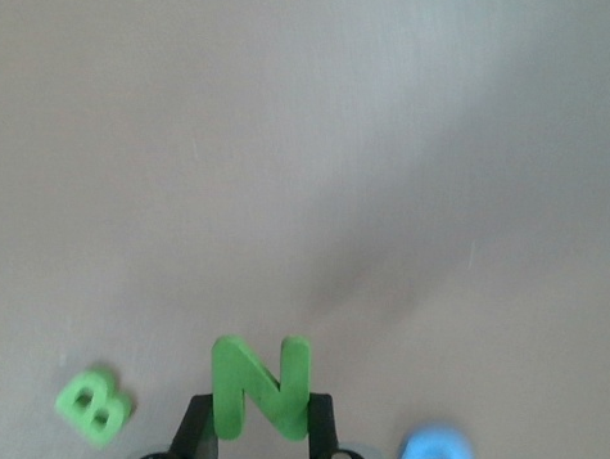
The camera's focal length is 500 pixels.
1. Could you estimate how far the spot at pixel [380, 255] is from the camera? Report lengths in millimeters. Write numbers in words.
two hundred twenty-two millimetres
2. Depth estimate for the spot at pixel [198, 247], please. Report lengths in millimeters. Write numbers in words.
two hundred twenty-four millimetres
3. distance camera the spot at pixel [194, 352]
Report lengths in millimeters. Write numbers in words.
two hundred twenty-six millimetres
